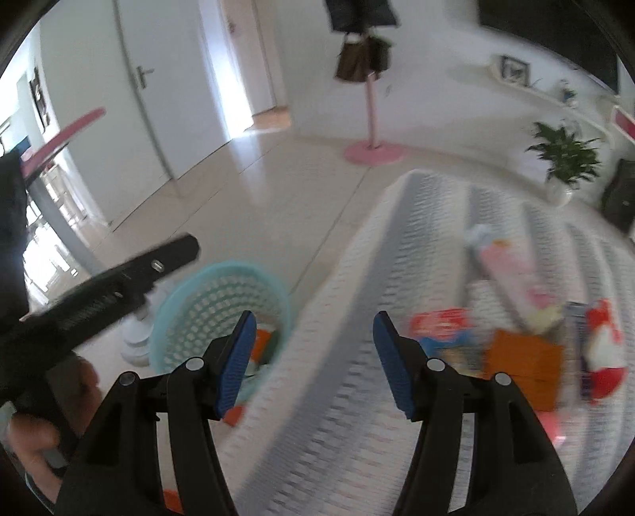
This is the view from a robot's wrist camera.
Of the basket at (222, 313) and the pink packet at (508, 265), the shallower in depth is the pink packet.
The distance between the camera and the mat at (396, 258) comes out to 31.1 centimetres.
The range from the camera to point (418, 311) is 25.6 centimetres.
From the mat at (396, 258) to the pink packet at (508, 265) it is 15.0 centimetres.
Going straight from the basket at (222, 313) to point (524, 213) covers 66.5 centimetres.
Point (483, 106) sits 100.3 centimetres from the camera.
